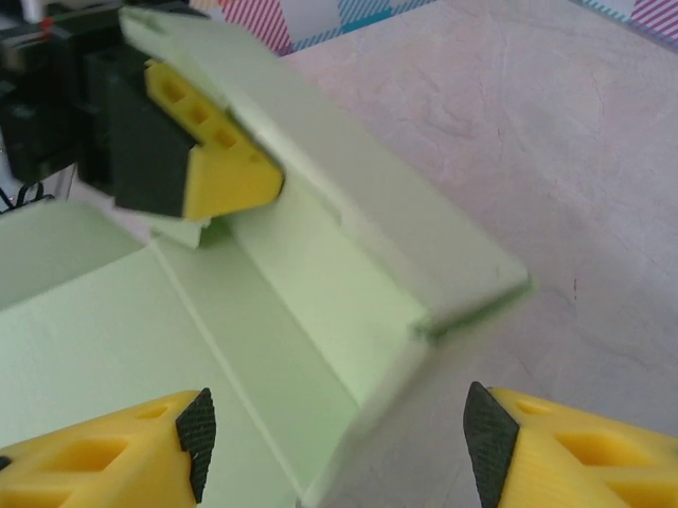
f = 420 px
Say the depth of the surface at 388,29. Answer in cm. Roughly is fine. 61
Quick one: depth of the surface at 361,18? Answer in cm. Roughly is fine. 68
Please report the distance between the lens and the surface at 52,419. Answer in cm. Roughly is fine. 16
